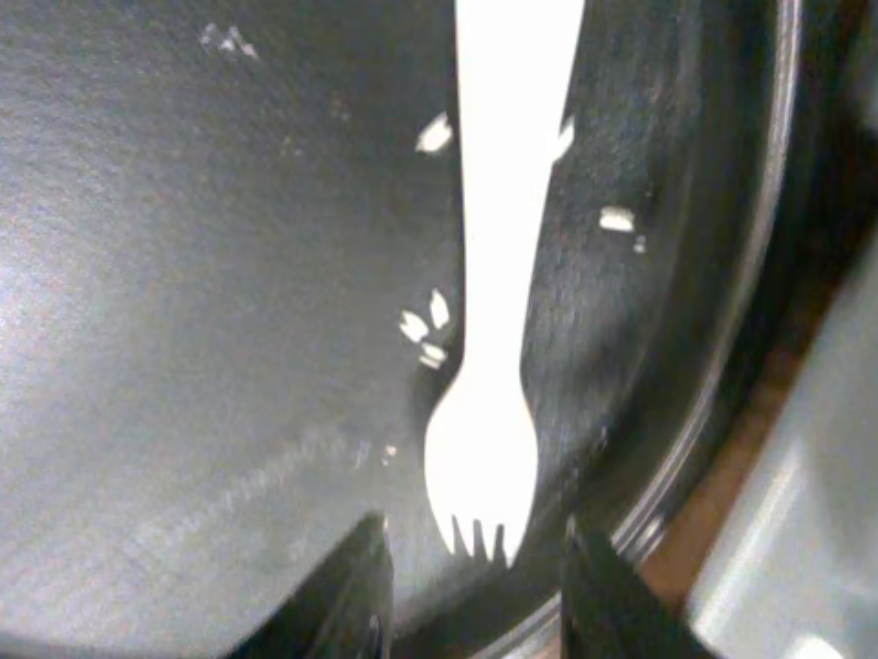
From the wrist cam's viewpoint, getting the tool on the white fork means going up.
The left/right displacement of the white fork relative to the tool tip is 0.8 cm to the right.
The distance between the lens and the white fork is 10.0 cm.
